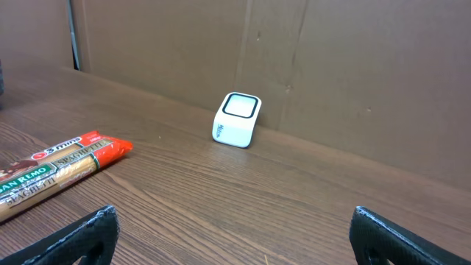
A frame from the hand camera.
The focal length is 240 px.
how far ahead along the gripper direction is the scanner
In mm, please. No need to be exact.
Roughly 412 mm.
The pack — how far ahead of the fingertips along the approach axis, in mm? No need to be exact.
Roughly 201 mm.
The pack: left or right of the hand?
Left.
Left/right offset of the scanner with respect to the end effector, in mm? No need to be exact.
Right 6 mm.
